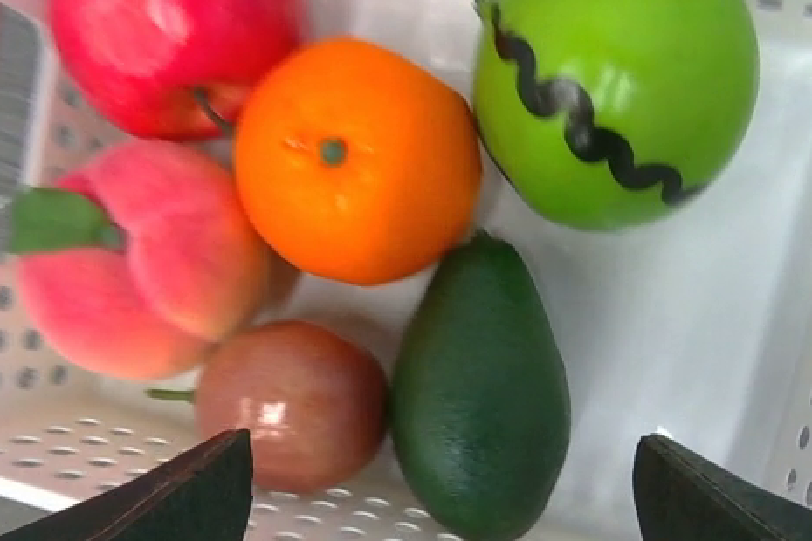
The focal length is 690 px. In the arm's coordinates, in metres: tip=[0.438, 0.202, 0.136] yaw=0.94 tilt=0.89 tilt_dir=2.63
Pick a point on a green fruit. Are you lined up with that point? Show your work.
Green fruit: at (481, 409)
Spot straight below the gripper: (468, 425)
Offset right in the picture ≈ 0.003 m
Offset up in the picture ≈ 0.004 m
Picture right, in the arm's axes = (cos(yaw), sin(yaw)) = (cos(0.94), sin(0.94)) = (0.590, 0.808)
Picture up, in the arm's axes = (-sin(yaw), cos(yaw)) = (-0.808, 0.590)
Move = offset right × picture right + offset up × picture up = 0.003 × (0.590, 0.808) + 0.004 × (-0.808, 0.590) = (-0.001, 0.005) m
Goal = tip + move = (0.438, 0.202) + (-0.001, 0.005) = (0.437, 0.207) m
Distance to move = √((-0.001)² + 0.005²) = 0.005 m
Lined up (within 0.02 m)? 0.005 < 0.02, so yes
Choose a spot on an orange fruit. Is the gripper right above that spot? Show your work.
Orange fruit: at (357, 147)
Spot straight below the gripper: (468, 425)
Offset right in the picture ≈ -0.029 m
Offset up in the picture ≈ 0.078 m
Picture right, in the arm's axes = (cos(yaw), sin(yaw)) = (cos(0.94), sin(0.94)) = (0.590, 0.808)
Picture up, in the arm's axes = (-sin(yaw), cos(yaw)) = (-0.808, 0.590)
Move = offset right × picture right + offset up × picture up = -0.029 × (0.590, 0.808) + 0.078 × (-0.808, 0.590) = (-0.080, 0.023) m
Goal = tip + move = (0.438, 0.202) + (-0.080, 0.023) = (0.358, 0.225) m
Distance to move = √((-0.080)² + 0.023²) = 0.083 m
Lined up (within 0.02 m)? 0.083 ≥ 0.02, so no
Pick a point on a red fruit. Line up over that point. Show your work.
Red fruit: at (158, 20)
Spot straight below the gripper: (468, 425)
Offset right in the picture ≈ -0.087 m
Offset up in the picture ≈ 0.115 m
Picture right, in the arm's axes = (cos(yaw), sin(yaw)) = (cos(0.94), sin(0.94)) = (0.590, 0.808)
Picture up, in the arm's axes = (-sin(yaw), cos(yaw)) = (-0.808, 0.590)
Move = offset right × picture right + offset up × picture up = -0.087 × (0.590, 0.808) + 0.115 × (-0.808, 0.590) = (-0.144, -0.002) m
Goal = tip + move = (0.438, 0.202) + (-0.144, -0.002) = (0.294, 0.200) m
Distance to move = √((-0.144)² + (-0.002)²) = 0.144 m
Lined up to begin with (within 0.02 m)? 0.144 ≥ 0.02, so no
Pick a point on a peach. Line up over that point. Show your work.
Peach: at (135, 308)
Spot straight below the gripper: (468, 425)
Offset right in the picture ≈ -0.101 m
Offset up in the picture ≈ 0.034 m
Picture right, in the arm's axes = (cos(yaw), sin(yaw)) = (cos(0.94), sin(0.94)) = (0.590, 0.808)
Picture up, in the arm's axes = (-sin(yaw), cos(yaw)) = (-0.808, 0.590)
Move = offset right × picture right + offset up × picture up = -0.101 × (0.590, 0.808) + 0.034 × (-0.808, 0.590) = (-0.087, -0.062) m
Goal = tip + move = (0.438, 0.202) + (-0.087, -0.062) = (0.351, 0.140) m
Distance to move = √((-0.087)² + (-0.062)²) = 0.107 m
Lined up to begin with (within 0.02 m)? 0.107 ≥ 0.02, so no
